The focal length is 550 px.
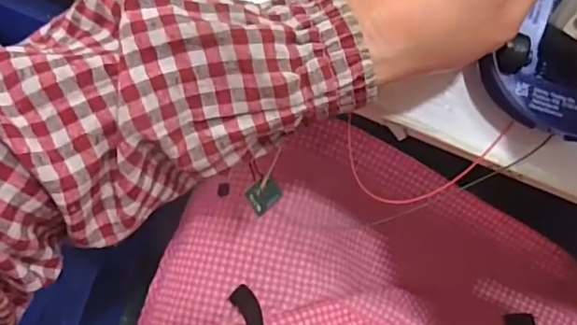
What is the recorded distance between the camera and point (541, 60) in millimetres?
286

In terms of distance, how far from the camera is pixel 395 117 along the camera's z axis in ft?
0.971

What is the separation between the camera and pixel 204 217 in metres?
0.457

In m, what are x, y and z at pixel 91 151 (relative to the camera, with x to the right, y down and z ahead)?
(-0.073, -0.004, 0.203)

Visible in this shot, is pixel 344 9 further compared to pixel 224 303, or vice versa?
pixel 224 303

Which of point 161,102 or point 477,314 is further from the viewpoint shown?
point 477,314

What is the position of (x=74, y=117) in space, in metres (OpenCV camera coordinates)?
(-0.079, -0.017, 0.203)

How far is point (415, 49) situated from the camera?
222 millimetres

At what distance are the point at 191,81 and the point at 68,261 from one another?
1.592 feet

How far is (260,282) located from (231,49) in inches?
10.59

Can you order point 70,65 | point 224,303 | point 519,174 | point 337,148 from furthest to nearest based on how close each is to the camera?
point 337,148
point 224,303
point 519,174
point 70,65

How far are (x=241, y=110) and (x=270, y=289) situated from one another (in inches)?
9.88

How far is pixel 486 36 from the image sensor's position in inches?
9.04

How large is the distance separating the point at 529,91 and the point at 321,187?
227 millimetres

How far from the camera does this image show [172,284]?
455 mm

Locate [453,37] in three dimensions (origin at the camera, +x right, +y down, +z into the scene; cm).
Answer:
(6.7, -5.0, 22.2)

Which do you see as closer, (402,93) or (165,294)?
(402,93)

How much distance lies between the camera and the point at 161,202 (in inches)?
9.38

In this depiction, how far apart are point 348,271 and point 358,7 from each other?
305 millimetres

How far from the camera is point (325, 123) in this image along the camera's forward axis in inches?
18.63

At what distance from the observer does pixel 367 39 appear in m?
0.222

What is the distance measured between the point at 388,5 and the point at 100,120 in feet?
0.395

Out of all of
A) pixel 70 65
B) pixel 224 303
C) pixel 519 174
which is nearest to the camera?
pixel 70 65
